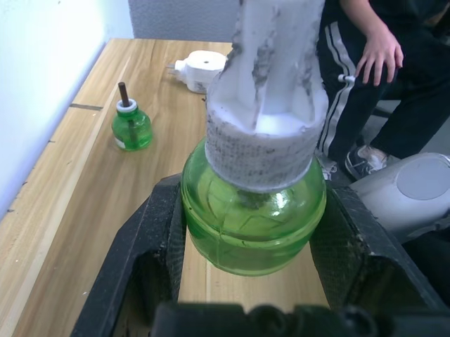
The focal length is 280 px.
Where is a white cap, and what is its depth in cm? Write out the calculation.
Location: (268, 151)
Edge pixels: (207, 96), (326, 96)
Size in the image = 326 - 207 = 119 px
Actual size ≈ 2.6 cm
Depth = focal length * actual size / size in the image = 280 * 2.6 / 119 = 6.1 cm
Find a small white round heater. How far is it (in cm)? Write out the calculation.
Location: (202, 70)
Edge pixels: (184, 82), (207, 51)
Size in the image = sqrt((207 - 184)^2 + (82 - 51)^2) = 39 px
Actual size ≈ 5.6 cm
Depth = focal length * actual size / size in the image = 280 * 5.6 / 39 = 40.2 cm
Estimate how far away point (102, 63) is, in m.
0.44
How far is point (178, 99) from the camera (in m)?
0.38
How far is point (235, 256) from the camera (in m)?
0.07
